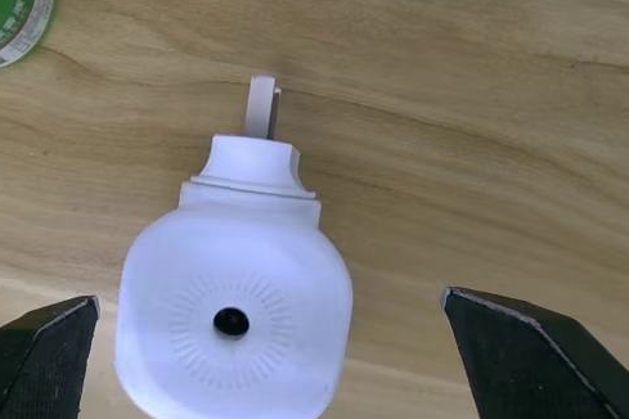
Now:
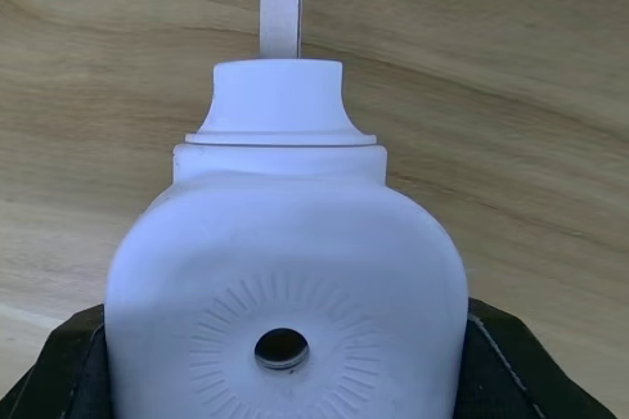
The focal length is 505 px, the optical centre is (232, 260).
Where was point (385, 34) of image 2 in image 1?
[352, 83]
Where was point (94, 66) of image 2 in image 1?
[141, 110]
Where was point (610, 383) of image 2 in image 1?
hidden
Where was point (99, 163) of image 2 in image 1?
[144, 181]
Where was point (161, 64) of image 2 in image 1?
[190, 108]
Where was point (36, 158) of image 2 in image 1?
[96, 178]
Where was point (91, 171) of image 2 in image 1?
[138, 187]
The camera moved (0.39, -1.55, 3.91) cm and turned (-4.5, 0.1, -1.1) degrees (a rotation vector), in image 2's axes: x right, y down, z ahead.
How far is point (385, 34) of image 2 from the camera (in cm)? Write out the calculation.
In image 1: (352, 83)
Lens distortion: small
With the camera's turn undone = (352, 83) rotated by (4.5, -0.1, 1.1) degrees = (359, 40)
Shift in x = 359 - 385 = -26 px
Pixels from centre = 359 - 232 = 127 px
Depth = (focal length × move right - pixels from centre × move ahead) / shift = (505 × 0.39 - 127 × 3.91) / (-26) = (196.95 - 496.57) / (-26) = -299.62 / (-26) = 11.5 cm
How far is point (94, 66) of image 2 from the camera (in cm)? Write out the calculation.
In image 1: (141, 110)
Lens distortion: small
With the camera's turn undone = (141, 110) rotated by (4.5, -0.1, 1.1) degrees = (141, 64)
Shift in x = 141 - 94 = 47 px
Pixels from centre = 141 - 232 = -91 px
Depth = (focal length × move right - pixels from centre × move ahead) / shift = (505 × 0.39 - (-91) × 3.91) / 47 = (196.95 - (-355.81)) / 47 = 552.76 / 47 = 11.8 cm
